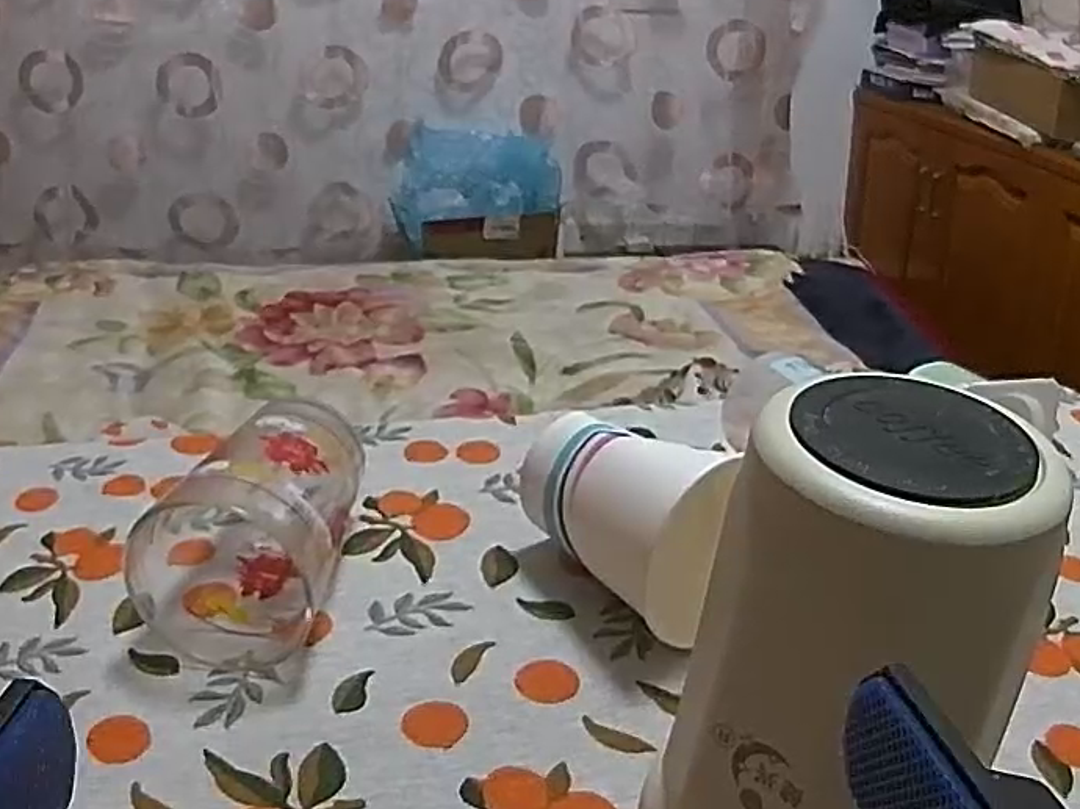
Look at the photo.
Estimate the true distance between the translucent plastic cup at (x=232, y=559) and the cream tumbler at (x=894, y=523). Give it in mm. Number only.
209

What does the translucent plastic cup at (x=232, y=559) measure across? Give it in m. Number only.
0.062

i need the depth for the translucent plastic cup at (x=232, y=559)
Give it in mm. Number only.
300

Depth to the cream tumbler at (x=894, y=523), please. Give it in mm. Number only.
154

